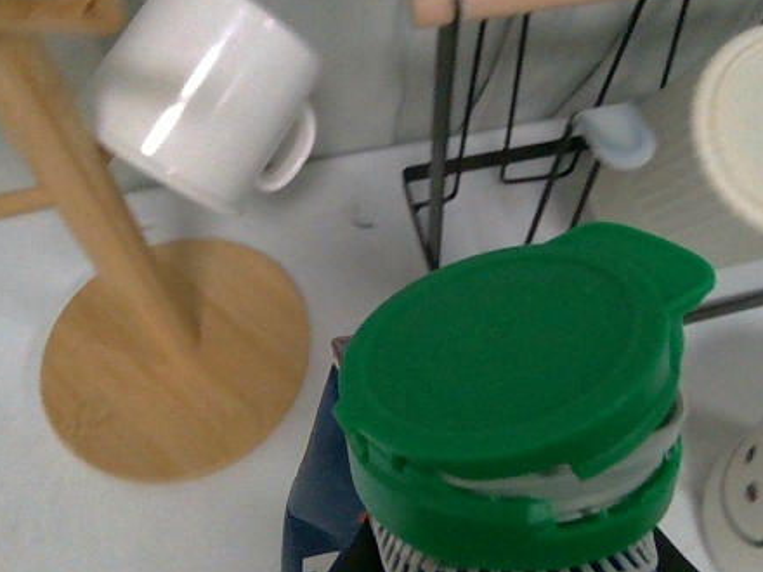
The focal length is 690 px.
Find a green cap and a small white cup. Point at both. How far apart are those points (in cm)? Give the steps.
Green cap: pixel (519, 361), depth ≈ 6.2 cm
Small white cup: pixel (200, 92), depth ≈ 22.9 cm
Offset across the image ≈ 9.8 cm
Depth offset = 22.9 - 6.2 = 16.7 cm
Distance = √(offset across the image² + depth offset²) = √(9.8² + 16.7²) = 19.4 cm
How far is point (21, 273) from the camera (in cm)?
36.6
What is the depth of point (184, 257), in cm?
35.7
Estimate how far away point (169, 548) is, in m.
0.291
